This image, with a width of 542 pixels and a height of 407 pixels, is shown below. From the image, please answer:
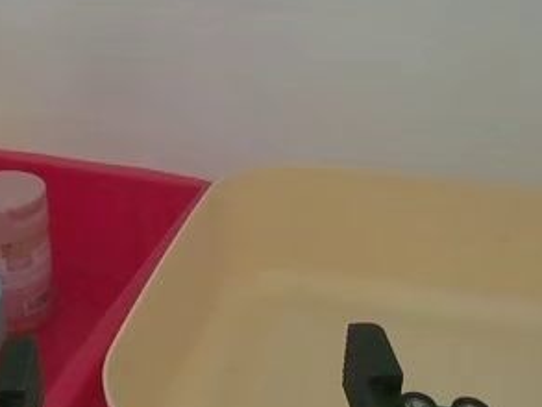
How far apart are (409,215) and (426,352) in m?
0.079

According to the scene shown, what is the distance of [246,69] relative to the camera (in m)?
0.493

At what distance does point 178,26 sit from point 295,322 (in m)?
0.213

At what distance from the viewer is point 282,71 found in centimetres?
49.0

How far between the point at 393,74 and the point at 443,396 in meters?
0.204

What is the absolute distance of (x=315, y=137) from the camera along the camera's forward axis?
50.5 centimetres

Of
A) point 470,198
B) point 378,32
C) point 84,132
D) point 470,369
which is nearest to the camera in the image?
point 470,369

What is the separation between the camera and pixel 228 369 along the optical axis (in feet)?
1.262

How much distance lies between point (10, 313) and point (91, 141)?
19.4 cm

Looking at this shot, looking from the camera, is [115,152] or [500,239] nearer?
[500,239]

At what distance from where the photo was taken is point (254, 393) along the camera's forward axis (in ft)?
1.217

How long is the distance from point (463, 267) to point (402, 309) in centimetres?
4.3

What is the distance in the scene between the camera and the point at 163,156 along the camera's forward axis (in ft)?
1.747

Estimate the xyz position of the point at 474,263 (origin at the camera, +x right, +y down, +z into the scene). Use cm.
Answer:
(11.7, 3.5, 44.5)

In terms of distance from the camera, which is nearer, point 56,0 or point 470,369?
point 470,369

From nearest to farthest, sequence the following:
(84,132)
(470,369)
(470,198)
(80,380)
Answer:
(80,380) < (470,369) < (470,198) < (84,132)

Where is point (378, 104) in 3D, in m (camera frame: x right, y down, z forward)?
(0.068, -0.064, 0.488)

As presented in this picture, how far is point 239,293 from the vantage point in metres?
0.441

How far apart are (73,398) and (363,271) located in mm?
239

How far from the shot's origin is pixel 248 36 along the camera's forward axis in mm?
484

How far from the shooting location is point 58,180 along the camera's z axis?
43.8cm

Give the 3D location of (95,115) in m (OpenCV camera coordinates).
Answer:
(-0.131, -0.065, 0.530)

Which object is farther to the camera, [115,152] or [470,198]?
[115,152]
